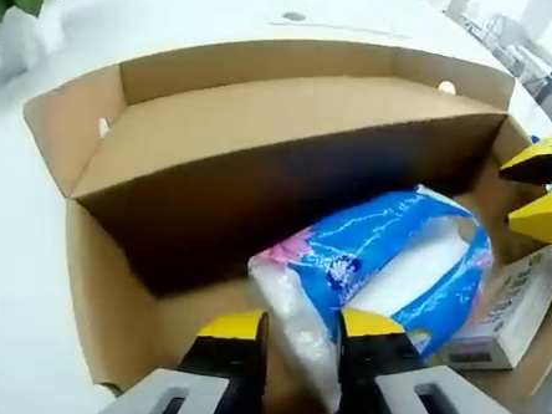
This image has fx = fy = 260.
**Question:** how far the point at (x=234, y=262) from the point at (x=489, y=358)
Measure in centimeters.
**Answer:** 16.7cm

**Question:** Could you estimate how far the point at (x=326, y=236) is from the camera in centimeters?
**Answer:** 12.8cm

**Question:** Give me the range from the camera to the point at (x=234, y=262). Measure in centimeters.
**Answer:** 15.9cm

